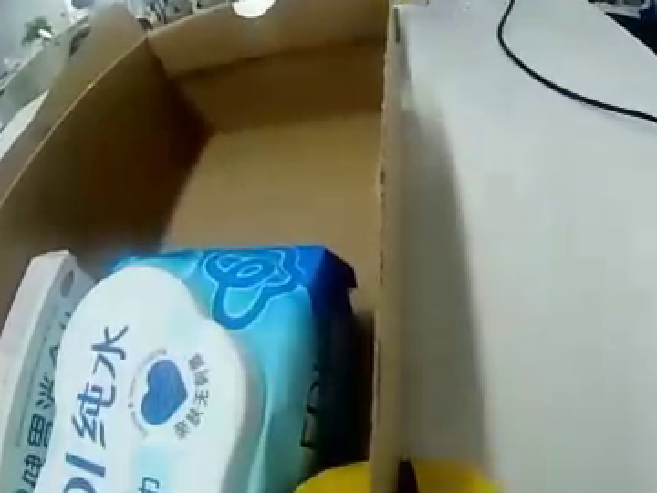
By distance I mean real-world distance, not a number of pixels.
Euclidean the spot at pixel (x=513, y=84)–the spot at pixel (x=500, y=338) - 20.1cm
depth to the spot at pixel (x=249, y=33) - 20.0cm
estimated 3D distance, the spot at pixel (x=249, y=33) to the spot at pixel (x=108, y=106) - 8.9cm
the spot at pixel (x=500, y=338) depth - 13.5cm
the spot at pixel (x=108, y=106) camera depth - 17.7cm
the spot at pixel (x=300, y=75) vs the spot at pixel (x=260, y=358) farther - The spot at pixel (x=300, y=75)
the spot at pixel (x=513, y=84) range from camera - 24.2cm
